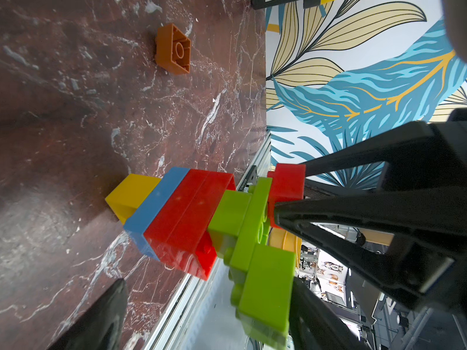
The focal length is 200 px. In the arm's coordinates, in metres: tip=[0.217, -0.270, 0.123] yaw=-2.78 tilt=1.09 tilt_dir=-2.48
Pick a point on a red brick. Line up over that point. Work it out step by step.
Red brick: pixel (287, 181)
Where the gripper would land: (205, 285)
Offset right in the image: about 0.061 m
Offset up in the image: about 0.039 m
Image right, in the arm's axes = (cos(yaw), sin(yaw)) = (cos(-2.78), sin(-2.78)) = (-0.935, -0.354)
Image up, in the arm's axes = (-sin(yaw), cos(yaw)) = (0.354, -0.935)
Move = offset right * image right + offset up * image up = 0.061 * (-0.935, -0.354) + 0.039 * (0.354, -0.935) = (-0.043, -0.058) m
Goal = tip + move = (0.217, -0.270) + (-0.043, -0.058) = (0.174, -0.328) m
Length of the move = sqrt((-0.043)^2 + (-0.058)^2) = 0.072 m
Lined up before moving (within 0.02 m)? 0.072 >= 0.02, so no
